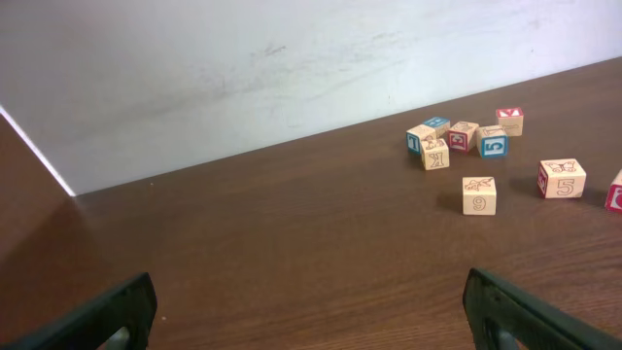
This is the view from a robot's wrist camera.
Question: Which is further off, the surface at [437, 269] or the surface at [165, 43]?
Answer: the surface at [165, 43]

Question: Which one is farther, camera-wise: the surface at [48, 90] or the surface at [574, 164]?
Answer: the surface at [48, 90]

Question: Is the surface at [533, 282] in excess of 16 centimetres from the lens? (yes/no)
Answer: yes

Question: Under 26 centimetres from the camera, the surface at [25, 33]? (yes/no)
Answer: no

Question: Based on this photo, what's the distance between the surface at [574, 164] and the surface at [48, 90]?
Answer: 82.2 centimetres

